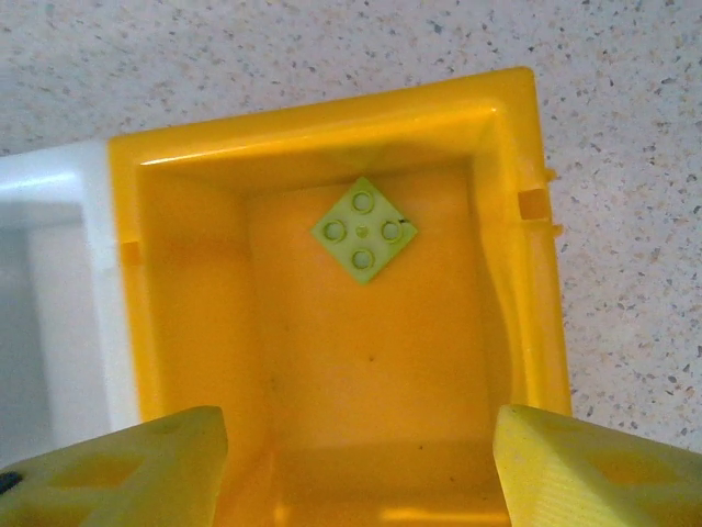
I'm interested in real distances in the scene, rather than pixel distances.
A straight line from the point at (596, 411) to the point at (456, 180) would be 114 millimetres long.
In this image, the depth of the point at (324, 447) is roughly 196 millimetres.
The z-distance from the camera to the point at (456, 180) is 180 millimetres.
